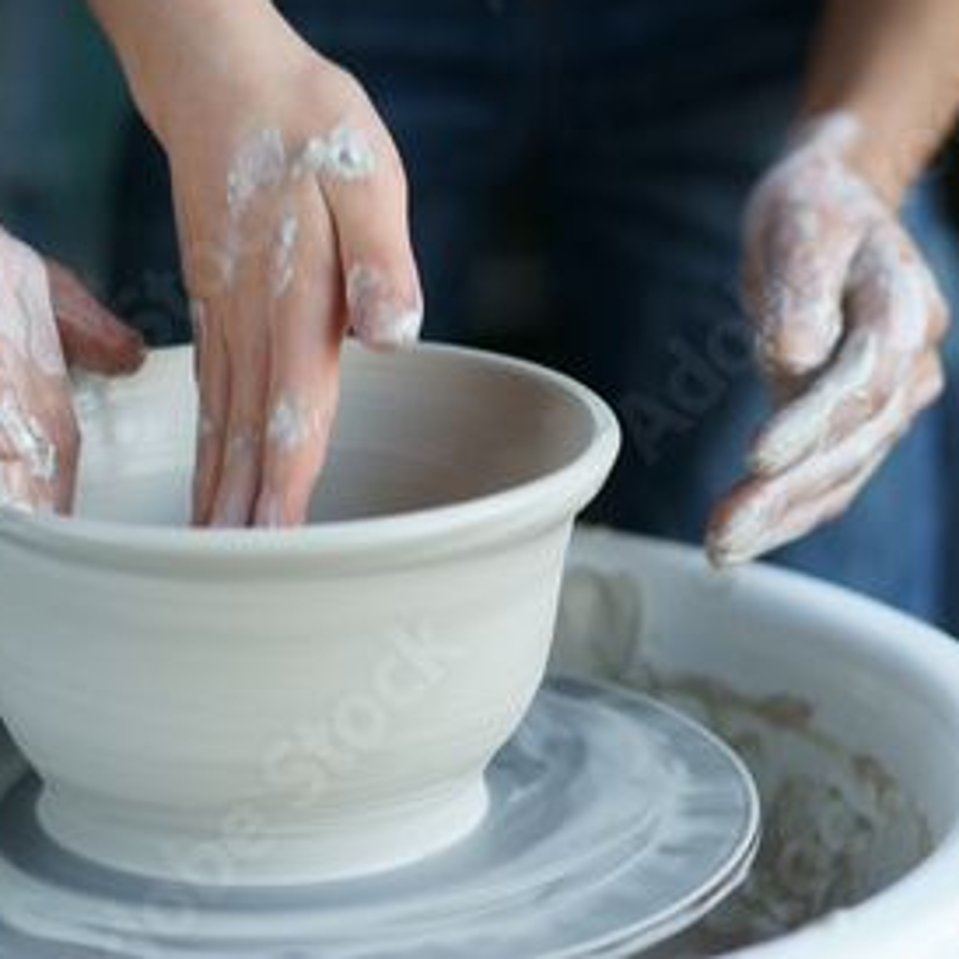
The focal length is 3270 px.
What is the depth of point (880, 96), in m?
1.137
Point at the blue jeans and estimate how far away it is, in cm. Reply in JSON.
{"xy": [586, 148], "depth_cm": 126.7}
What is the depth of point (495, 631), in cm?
89.1
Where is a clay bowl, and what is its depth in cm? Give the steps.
Pixel: (281, 624)
Endpoints: (15, 736), (610, 463)
Size in pixels = √((610 − 15)² + (736 − 463)²) = 655 px
True size ≈ 17.8 cm
Distance = focal length × true size ÷ size in pixels = 3270 × 17.8 ÷ 655 = 88.9 cm
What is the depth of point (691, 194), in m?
1.236
